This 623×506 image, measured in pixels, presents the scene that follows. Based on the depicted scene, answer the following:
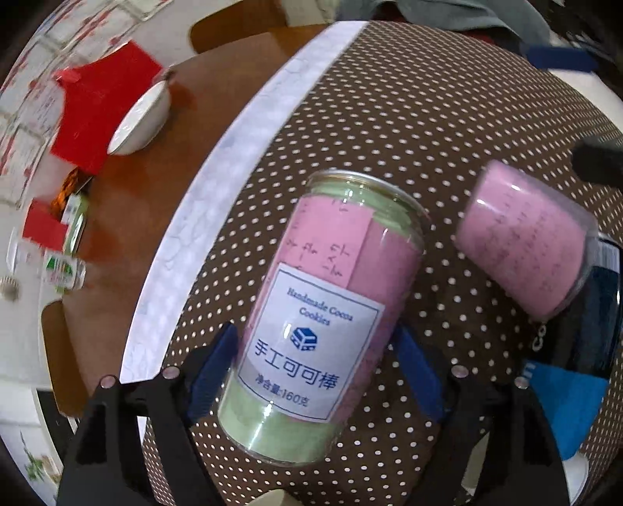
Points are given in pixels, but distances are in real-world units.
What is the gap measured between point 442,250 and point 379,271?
72mm

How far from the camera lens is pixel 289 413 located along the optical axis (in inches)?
3.31

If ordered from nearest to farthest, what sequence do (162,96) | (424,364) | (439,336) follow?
(424,364)
(439,336)
(162,96)

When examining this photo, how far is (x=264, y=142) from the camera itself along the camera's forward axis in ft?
0.681

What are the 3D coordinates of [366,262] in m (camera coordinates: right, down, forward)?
(0.021, 0.001, 0.091)

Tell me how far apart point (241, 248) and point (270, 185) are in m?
0.058

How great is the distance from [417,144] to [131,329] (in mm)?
354

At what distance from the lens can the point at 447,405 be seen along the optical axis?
0.058 m

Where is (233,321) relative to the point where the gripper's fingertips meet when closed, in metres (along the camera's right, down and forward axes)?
(-0.063, 0.013, 0.045)

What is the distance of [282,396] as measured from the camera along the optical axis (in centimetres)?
8.5

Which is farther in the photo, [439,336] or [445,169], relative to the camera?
[445,169]

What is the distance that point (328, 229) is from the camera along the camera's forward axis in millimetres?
95

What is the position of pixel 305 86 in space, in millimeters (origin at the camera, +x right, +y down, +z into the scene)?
(-9, -190, 212)

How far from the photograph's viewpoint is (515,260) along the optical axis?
0.270ft

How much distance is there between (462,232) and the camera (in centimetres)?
10.4

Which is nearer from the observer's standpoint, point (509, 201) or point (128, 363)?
point (509, 201)

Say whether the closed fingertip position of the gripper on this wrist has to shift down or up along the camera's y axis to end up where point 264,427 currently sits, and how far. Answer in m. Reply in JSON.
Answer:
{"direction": "down", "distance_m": 0.038}

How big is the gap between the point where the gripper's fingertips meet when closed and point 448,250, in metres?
0.095

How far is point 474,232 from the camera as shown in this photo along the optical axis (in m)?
0.097

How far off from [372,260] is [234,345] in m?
0.073

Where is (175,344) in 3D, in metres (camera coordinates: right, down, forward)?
(-0.131, 0.080, 0.191)

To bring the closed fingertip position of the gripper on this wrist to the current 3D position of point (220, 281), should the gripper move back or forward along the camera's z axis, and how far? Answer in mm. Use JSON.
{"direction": "forward", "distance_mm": 56}

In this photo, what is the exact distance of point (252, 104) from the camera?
23.3 centimetres

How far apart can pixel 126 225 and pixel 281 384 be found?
349mm

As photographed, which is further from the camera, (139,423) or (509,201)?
(139,423)

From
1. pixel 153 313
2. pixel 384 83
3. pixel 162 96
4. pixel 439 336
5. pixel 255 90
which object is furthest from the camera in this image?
pixel 162 96

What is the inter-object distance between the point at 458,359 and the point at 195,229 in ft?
0.792
